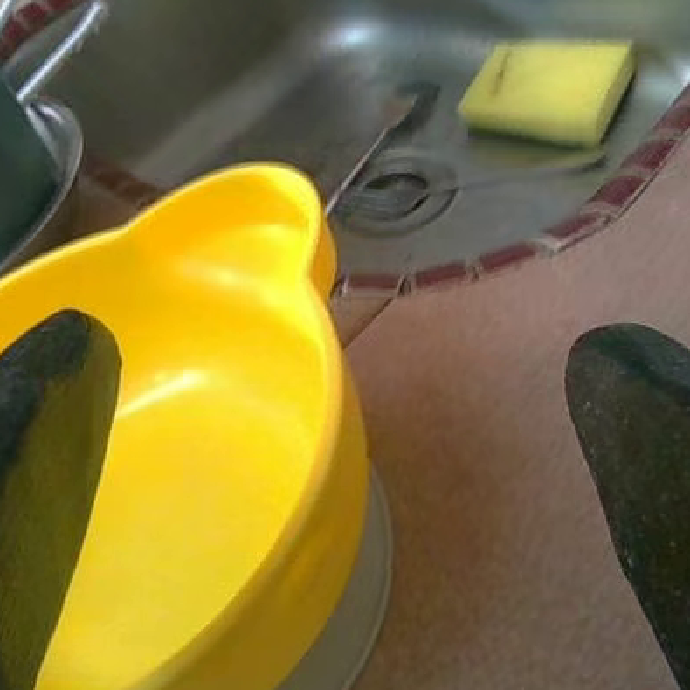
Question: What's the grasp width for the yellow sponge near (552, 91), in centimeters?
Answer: Somewhere near 10.0 cm.

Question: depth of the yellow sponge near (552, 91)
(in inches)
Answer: Roughly 17.7 in from the viewpoint.

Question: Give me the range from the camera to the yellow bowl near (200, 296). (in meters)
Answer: 0.176 m, roughly.

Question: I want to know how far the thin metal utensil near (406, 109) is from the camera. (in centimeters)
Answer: Roughly 52.9 cm.

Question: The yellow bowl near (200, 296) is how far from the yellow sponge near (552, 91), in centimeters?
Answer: Close to 36.1 cm.

